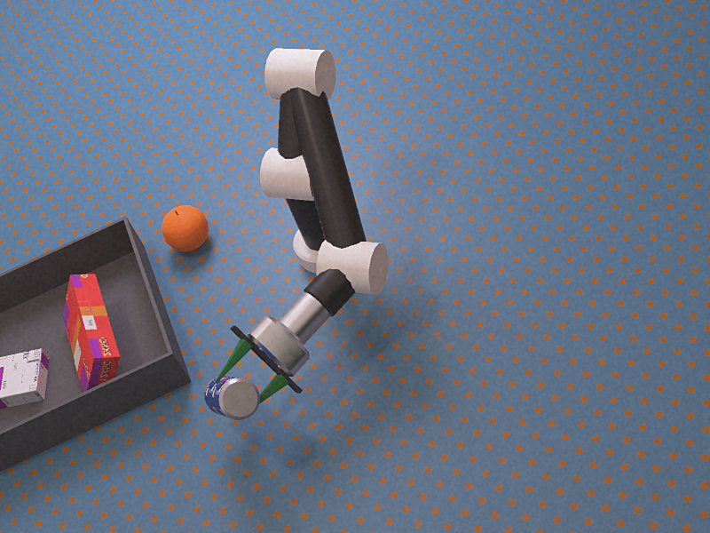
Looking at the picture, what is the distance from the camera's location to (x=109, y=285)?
1900mm

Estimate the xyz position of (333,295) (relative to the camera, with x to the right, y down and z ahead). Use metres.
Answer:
(-0.029, 0.039, 1.605)

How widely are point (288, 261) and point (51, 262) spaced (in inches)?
14.97

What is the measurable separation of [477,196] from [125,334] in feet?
1.893

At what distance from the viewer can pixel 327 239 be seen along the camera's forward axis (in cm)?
163.6

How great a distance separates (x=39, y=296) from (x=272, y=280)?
39.5 centimetres

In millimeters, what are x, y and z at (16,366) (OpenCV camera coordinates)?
(-510, 151, 1806)

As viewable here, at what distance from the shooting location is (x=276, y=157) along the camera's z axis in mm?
1681

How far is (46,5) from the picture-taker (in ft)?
7.970

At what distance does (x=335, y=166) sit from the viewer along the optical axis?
1639mm

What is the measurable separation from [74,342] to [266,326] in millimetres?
369

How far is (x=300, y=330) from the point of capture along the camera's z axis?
5.225 ft

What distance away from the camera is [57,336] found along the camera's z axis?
6.106 feet

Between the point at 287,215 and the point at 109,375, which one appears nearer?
the point at 109,375

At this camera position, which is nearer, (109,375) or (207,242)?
(109,375)

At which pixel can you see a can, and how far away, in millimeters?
(232, 397), 1519 millimeters

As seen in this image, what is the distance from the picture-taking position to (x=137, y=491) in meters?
1.650
